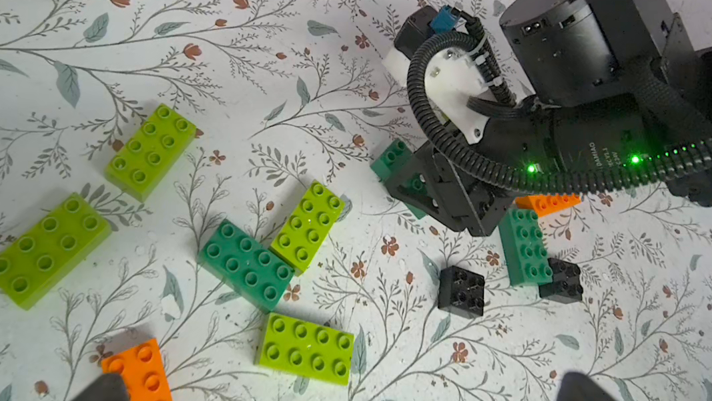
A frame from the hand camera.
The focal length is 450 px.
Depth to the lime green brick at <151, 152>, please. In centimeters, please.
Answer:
Approximately 32.5cm.
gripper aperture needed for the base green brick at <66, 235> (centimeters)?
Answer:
The base green brick at <66, 235>: about 3.5cm.
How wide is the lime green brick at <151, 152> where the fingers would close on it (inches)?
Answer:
That'd be about 1.3in.
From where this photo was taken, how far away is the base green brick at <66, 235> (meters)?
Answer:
Close to 0.284m.
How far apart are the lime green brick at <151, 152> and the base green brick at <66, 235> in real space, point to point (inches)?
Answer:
Somewhere around 2.9in.
